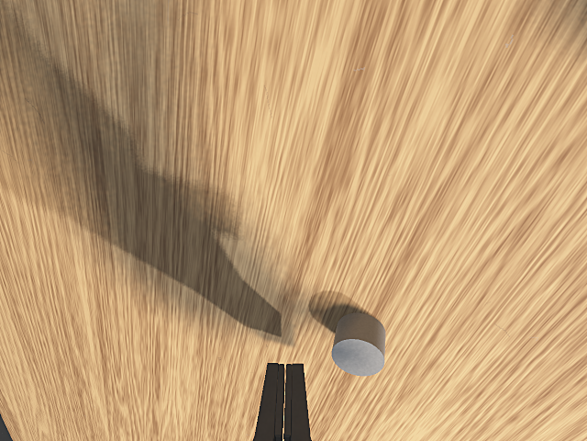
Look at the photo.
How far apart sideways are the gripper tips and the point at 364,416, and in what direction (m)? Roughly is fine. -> 0.04 meters to the right, approximately.
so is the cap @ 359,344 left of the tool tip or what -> no
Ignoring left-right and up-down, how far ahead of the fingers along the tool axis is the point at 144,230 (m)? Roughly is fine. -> The point at 144,230: 0.03 meters.
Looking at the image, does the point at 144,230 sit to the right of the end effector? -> no
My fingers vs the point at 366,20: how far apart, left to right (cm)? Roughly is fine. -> Best guess: 2 centimeters to the right.
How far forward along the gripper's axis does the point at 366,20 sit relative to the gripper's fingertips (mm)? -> I'd say 15 millimeters.
